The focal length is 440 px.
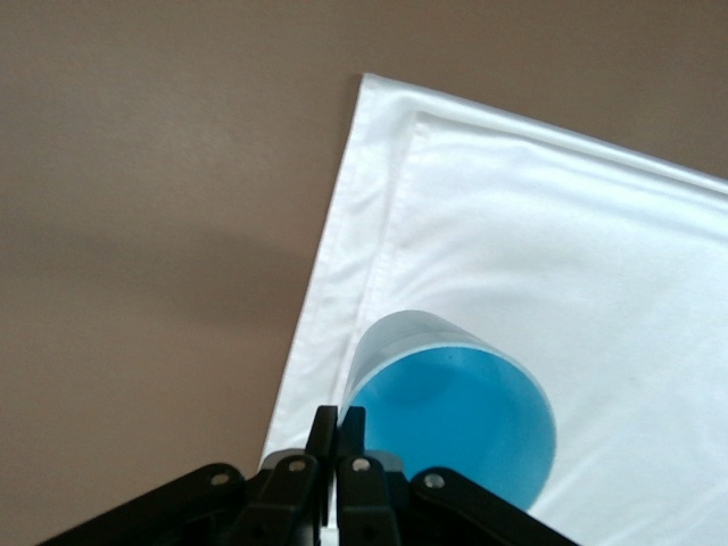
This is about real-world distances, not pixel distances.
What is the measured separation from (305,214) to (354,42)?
0.411ft

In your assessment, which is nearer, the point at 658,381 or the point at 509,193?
the point at 509,193

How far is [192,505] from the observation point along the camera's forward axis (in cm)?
10.0

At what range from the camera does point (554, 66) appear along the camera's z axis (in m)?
0.319

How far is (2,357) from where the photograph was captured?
1.107 ft

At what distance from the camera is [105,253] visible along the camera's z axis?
1.071 feet

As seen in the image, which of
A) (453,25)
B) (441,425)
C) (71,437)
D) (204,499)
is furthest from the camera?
(71,437)

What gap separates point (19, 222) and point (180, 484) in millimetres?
309

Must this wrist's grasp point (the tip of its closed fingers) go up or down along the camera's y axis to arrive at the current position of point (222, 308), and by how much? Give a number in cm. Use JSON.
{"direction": "up", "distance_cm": 3.8}

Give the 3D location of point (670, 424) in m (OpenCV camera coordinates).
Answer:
(0.267, 0.130, 0.385)

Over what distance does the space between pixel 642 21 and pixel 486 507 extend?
36.4cm

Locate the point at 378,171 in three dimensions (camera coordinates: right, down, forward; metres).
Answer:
(0.008, -0.078, 0.324)

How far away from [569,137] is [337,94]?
0.574 ft

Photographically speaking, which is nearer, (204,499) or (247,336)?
(204,499)

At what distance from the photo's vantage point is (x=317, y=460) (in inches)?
4.94

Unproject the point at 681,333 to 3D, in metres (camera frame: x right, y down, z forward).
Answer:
(0.265, 0.047, 0.368)

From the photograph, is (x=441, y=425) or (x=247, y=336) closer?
(x=441, y=425)

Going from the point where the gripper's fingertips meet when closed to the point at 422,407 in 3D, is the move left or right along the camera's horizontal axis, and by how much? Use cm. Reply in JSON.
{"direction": "right", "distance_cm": 3.9}

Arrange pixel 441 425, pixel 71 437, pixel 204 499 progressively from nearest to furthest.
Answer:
pixel 204 499 < pixel 441 425 < pixel 71 437

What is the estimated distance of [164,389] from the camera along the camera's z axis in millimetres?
351

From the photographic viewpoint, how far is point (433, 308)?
0.350 metres

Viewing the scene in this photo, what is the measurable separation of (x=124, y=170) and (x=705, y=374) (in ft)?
1.634

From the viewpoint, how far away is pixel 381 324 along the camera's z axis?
0.267 m

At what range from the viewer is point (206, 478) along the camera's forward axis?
10.9cm

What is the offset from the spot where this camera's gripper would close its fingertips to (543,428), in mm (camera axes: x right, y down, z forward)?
(77, -5, 3)

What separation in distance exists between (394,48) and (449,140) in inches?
2.97

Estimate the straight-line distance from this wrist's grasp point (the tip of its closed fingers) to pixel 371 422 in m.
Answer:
0.050
